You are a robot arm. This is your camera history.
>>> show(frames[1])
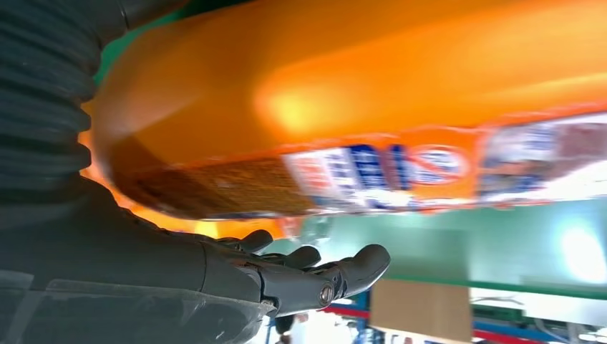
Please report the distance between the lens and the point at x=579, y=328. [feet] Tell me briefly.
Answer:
Depth: 5.6ft.
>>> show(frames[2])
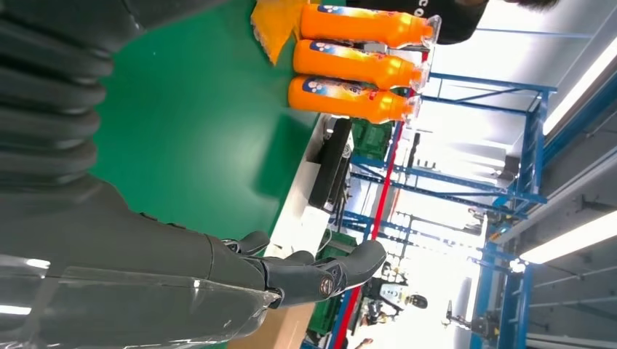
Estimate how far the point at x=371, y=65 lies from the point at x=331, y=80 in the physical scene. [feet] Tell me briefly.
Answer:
Estimated: 0.3ft.
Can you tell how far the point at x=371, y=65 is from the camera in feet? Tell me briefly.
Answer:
Roughly 2.1ft.
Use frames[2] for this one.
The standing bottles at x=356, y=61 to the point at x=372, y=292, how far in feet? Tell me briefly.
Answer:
Roughly 11.2ft in a straight line.
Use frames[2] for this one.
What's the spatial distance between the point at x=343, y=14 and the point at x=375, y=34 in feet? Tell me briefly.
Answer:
Around 0.3ft, point to point.
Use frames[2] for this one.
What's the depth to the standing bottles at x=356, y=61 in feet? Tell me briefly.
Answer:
Looks like 2.1ft.
